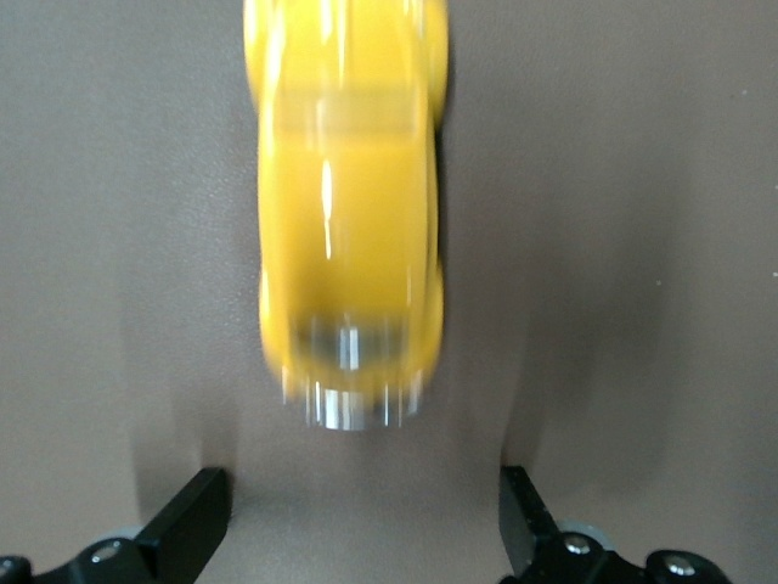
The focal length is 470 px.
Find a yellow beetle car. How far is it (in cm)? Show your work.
Location: (347, 73)
Edge pixels: (259, 214), (438, 214)
Apparent span = 438 - 259 = 179 px
Actual span ≈ 4.3 cm
Distance = focal length · actual span / apparent span = 470 · 4.3 / 179 = 11.3 cm
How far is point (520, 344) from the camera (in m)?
0.14
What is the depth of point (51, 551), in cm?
14.4
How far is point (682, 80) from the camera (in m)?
0.13
